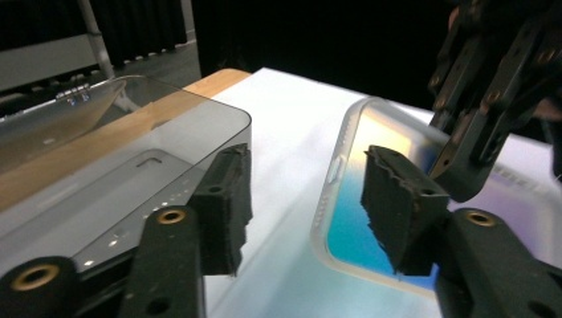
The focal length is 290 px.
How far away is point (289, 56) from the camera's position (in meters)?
1.117

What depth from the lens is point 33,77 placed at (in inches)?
54.97

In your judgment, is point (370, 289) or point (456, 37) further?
point (370, 289)

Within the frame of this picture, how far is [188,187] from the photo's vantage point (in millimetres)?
204

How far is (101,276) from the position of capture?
0.062m

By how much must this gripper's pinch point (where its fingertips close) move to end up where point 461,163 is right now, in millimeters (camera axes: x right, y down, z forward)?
(74, -5, 19)

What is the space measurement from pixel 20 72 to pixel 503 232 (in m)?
1.856

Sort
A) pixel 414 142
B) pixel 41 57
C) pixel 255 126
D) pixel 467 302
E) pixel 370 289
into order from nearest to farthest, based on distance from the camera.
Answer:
pixel 467 302, pixel 414 142, pixel 370 289, pixel 255 126, pixel 41 57

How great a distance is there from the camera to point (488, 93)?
13.3 cm

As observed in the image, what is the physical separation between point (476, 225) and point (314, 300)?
19.2 centimetres

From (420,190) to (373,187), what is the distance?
25mm

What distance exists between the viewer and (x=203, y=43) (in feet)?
4.544

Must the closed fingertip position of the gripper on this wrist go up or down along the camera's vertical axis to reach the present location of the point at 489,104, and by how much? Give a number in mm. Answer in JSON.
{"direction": "up", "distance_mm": 33}

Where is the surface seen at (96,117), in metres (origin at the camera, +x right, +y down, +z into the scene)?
(-0.196, -0.045, 0.303)

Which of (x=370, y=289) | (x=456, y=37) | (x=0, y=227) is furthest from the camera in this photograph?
(x=0, y=227)

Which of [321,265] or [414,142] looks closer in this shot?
[414,142]

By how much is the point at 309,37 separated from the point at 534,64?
98.9cm

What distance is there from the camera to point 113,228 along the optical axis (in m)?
0.158

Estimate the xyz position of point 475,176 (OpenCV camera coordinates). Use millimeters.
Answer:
(91, 8, 134)

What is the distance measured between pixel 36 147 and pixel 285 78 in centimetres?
41.0

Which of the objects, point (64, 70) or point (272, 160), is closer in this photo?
point (272, 160)

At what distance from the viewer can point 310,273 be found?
0.249m

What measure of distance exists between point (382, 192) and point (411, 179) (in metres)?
0.013

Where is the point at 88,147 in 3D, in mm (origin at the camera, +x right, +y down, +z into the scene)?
(-214, -13, 317)

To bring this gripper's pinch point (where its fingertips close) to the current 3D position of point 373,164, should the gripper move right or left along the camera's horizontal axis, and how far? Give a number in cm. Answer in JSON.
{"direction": "right", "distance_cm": 2.2}

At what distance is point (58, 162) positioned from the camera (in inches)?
11.67

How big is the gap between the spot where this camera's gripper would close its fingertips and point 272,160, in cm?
25.4
